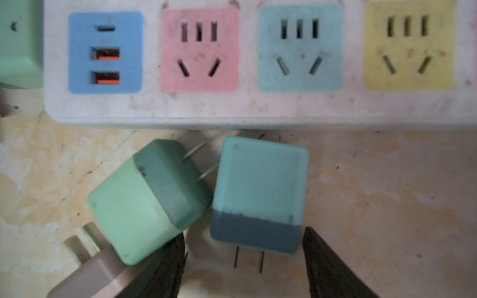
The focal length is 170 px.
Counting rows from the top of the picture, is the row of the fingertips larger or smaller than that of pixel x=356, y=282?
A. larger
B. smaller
B.

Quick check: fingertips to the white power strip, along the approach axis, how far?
0.006 m.

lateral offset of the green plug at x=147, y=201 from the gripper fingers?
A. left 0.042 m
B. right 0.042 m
A.

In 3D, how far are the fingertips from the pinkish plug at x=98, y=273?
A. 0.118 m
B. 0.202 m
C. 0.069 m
C.

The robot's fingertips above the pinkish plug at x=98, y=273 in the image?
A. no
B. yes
B.

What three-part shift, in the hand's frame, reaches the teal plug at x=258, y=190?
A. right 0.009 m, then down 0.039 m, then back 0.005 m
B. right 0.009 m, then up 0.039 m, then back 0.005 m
B.

